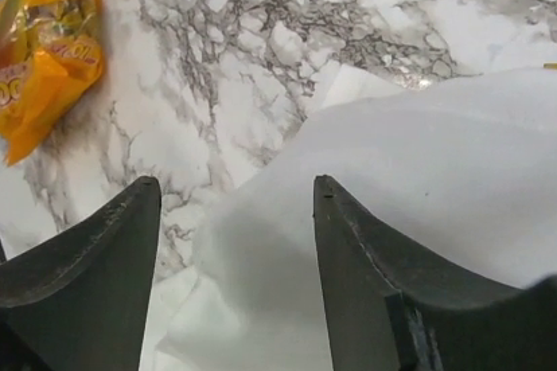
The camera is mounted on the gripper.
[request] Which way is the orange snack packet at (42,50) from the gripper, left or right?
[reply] left
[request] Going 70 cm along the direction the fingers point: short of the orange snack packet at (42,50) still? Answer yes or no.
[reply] no
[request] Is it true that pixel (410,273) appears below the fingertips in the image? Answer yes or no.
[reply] yes
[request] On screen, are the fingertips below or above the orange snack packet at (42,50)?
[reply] below
